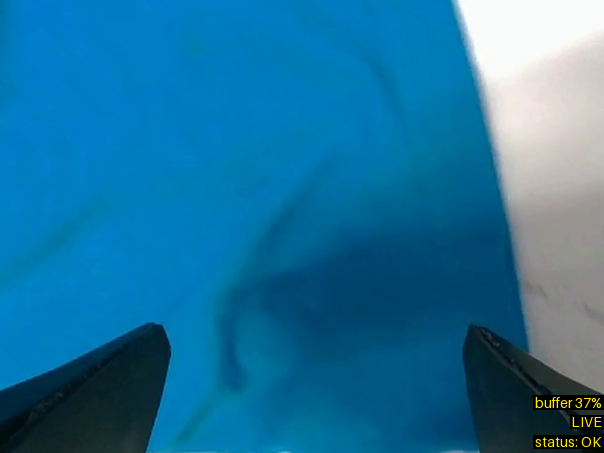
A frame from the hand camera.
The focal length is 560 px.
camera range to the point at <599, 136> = 13.6 centimeters
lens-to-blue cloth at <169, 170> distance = 18.0 centimeters
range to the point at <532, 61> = 13.5 centimeters
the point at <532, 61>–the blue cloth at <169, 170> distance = 11.0 centimeters
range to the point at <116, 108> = 17.7 centimeters
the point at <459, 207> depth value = 15.4 centimeters
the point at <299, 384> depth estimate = 19.4 centimeters
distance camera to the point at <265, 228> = 17.6 centimeters
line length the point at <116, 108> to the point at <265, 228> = 5.8 centimeters
